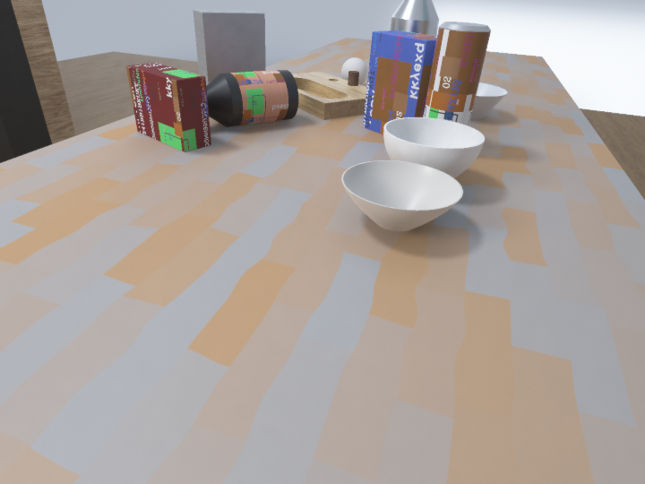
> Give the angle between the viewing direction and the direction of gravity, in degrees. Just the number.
58
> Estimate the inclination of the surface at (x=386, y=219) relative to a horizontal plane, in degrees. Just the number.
49
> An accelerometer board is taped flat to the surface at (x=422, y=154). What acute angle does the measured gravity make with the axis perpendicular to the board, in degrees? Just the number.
80
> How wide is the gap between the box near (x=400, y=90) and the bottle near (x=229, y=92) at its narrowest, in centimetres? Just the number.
8.6
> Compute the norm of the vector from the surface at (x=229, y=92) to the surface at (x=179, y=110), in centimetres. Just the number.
8.5
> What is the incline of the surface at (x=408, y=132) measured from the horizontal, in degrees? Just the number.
73
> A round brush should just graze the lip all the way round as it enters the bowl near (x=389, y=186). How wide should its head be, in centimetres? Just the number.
9.2
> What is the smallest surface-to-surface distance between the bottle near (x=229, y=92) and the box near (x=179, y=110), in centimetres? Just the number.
1.5
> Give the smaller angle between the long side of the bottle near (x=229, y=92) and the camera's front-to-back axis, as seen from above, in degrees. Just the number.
56
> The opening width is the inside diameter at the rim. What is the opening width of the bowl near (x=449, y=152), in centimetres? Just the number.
8.9
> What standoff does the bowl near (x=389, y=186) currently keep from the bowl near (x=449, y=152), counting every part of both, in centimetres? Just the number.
0.7
